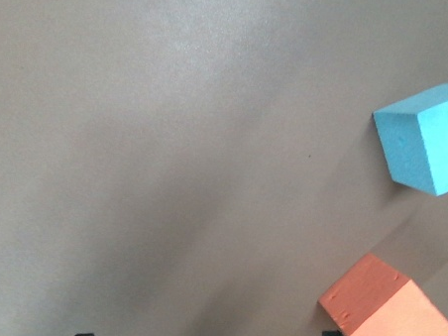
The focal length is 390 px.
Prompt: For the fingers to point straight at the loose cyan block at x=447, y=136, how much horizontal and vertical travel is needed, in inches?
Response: Right: 5.9 inches / up: 3.5 inches

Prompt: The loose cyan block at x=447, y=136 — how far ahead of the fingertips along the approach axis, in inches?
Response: 3.7 inches

